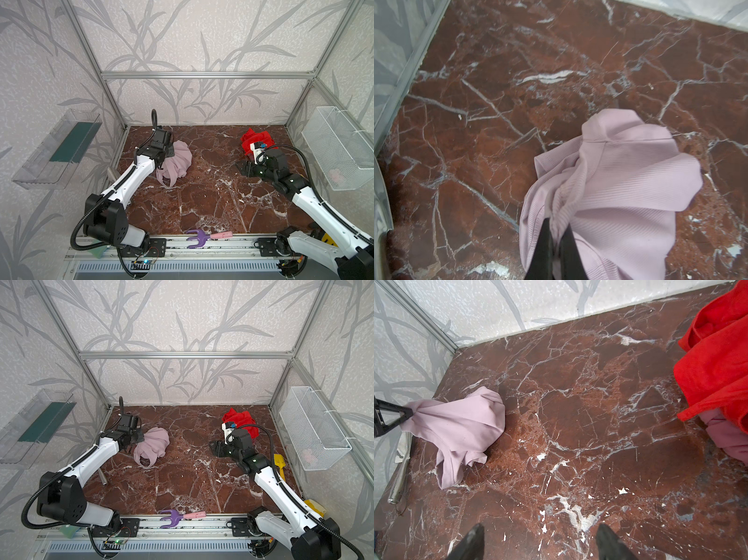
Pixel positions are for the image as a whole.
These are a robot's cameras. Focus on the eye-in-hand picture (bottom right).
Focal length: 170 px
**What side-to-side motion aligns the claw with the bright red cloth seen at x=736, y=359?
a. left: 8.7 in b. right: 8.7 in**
b

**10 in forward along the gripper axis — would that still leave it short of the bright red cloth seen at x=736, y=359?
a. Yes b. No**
b

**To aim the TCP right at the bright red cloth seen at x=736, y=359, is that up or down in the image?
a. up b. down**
a

